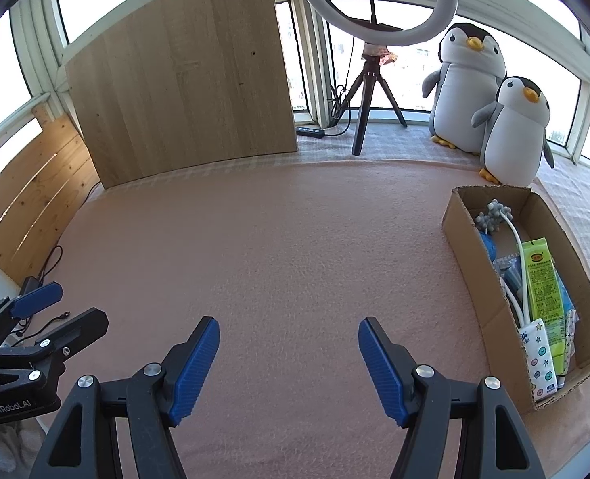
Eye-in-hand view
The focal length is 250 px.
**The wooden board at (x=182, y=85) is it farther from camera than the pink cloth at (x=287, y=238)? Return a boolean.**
true

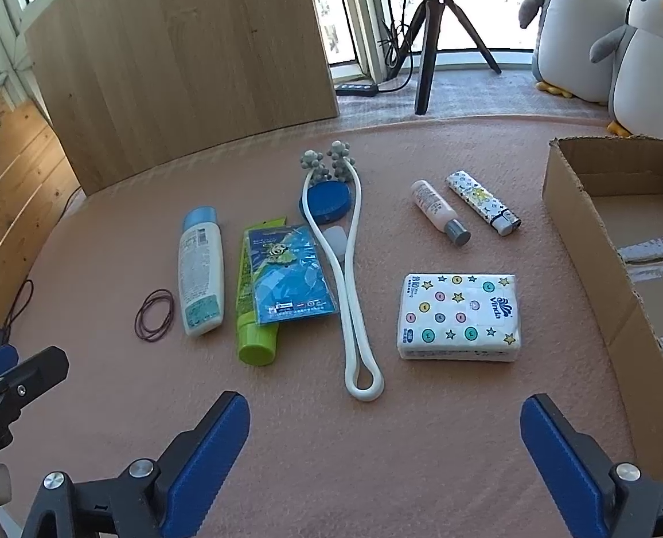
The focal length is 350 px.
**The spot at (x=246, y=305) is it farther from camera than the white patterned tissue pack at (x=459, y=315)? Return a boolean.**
true

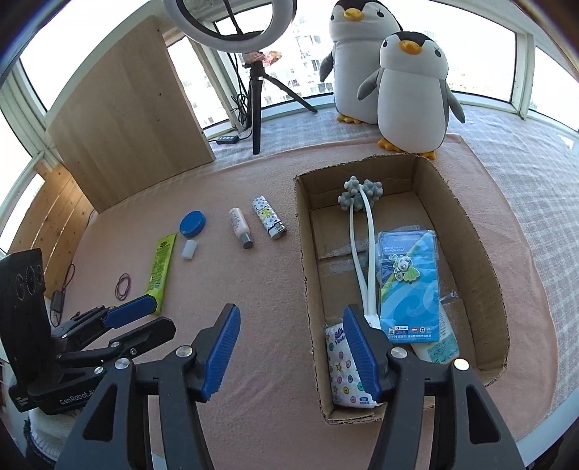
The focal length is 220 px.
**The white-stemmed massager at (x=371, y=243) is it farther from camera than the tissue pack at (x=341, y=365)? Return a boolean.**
true

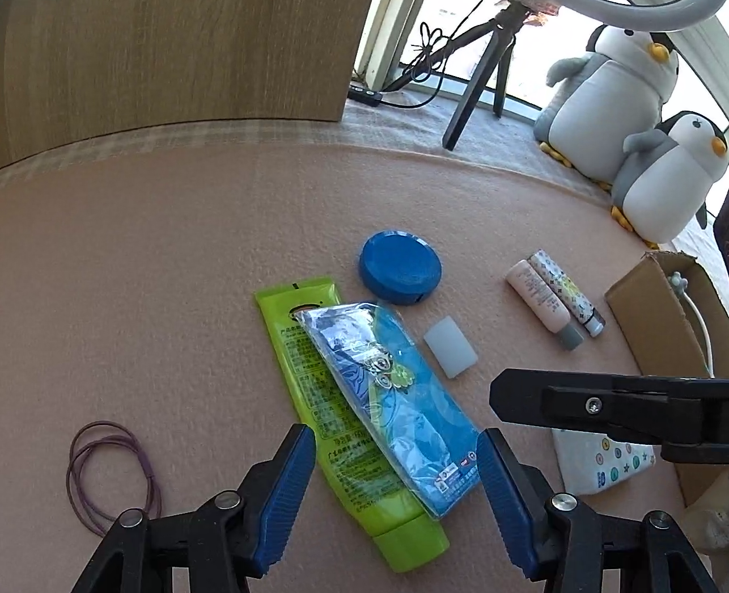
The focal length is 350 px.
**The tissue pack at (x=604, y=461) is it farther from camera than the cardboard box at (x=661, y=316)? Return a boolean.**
false

